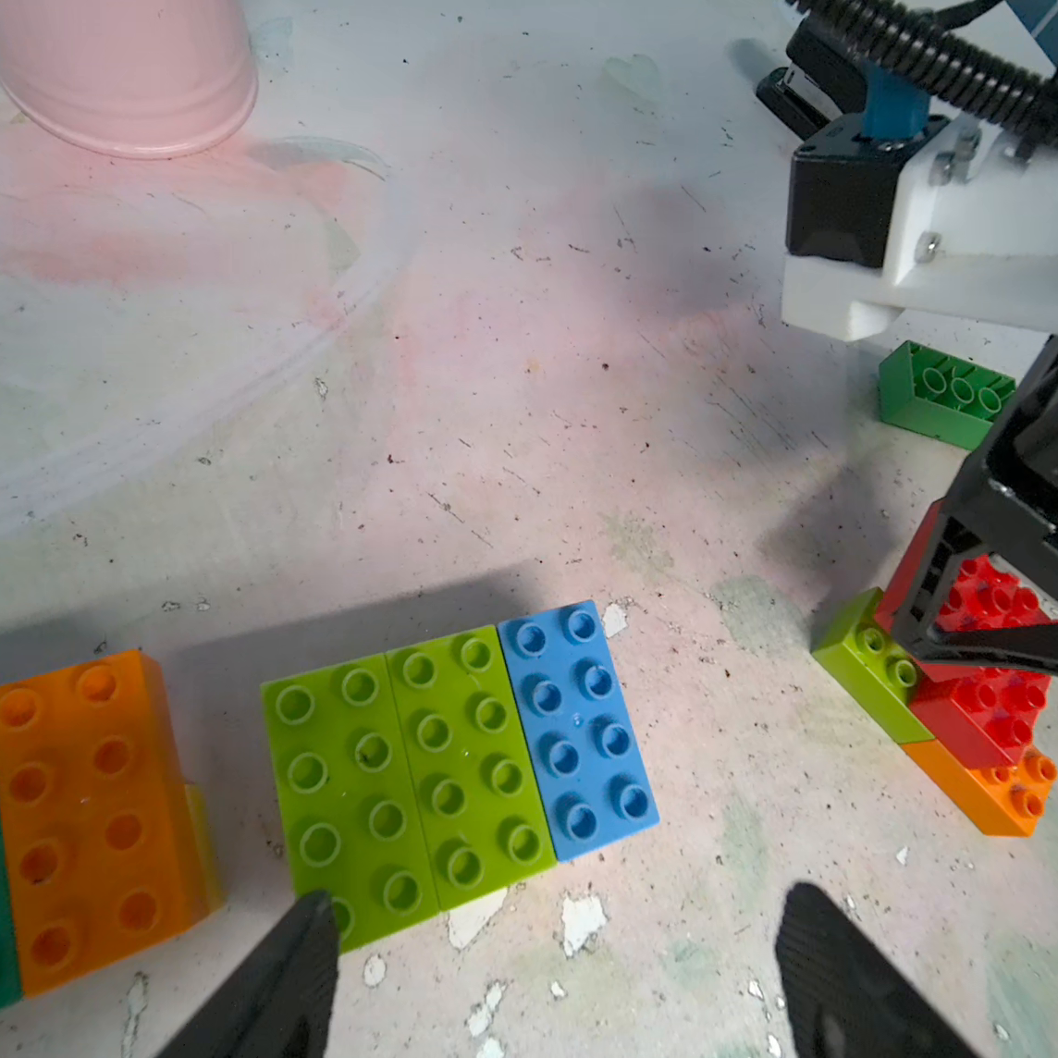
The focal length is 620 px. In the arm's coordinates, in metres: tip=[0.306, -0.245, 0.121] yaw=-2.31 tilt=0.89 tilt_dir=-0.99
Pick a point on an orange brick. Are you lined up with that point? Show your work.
Orange brick: at (989, 792)
Spot straight below the gripper: (479, 862)
Error right in the image ≈ 0.193 m
Error up in the image ≈ 0.016 m
Image right, in the arm's axes = (cos(yaw), sin(yaw)) = (cos(-2.31), sin(-2.31)) = (-0.674, -0.739)
Image up, in the arm's axes = (-sin(yaw), cos(yaw)) = (0.739, -0.674)
Move = error right × image right + error up × image up = 0.193 × (-0.674, -0.739) + 0.016 × (0.739, -0.674) = (-0.118, -0.153) m
New position = tip + move = (0.306, -0.245) + (-0.118, -0.153) = (0.188, -0.398) m
Length of the move = √((-0.118)² + (-0.153)²) = 0.193 m
Lined up (within 0.02 m)? 0.193 ≥ 0.02, so no
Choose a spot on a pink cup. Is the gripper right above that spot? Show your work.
Pink cup: at (115, 43)
Spot straight below the gripper: (479, 862)
Error right in the image ≈ -0.134 m
Error up in the image ≈ 0.235 m
Image right, in the arm's axes = (cos(yaw), sin(yaw)) = (cos(-2.31), sin(-2.31)) = (-0.674, -0.739)
Image up, in the arm's axes = (-sin(yaw), cos(yaw)) = (0.739, -0.674)
Move = error right × image right + error up × image up = -0.134 × (-0.674, -0.739) + 0.235 × (0.739, -0.674) = (0.264, -0.059) m
New position = tip + move = (0.306, -0.245) + (0.264, -0.059) = (0.570, -0.304) m
Length of the move = √(0.264² + (-0.059)²) = 0.271 m
Lined up (within 0.02 m)? 0.271 ≥ 0.02, so no
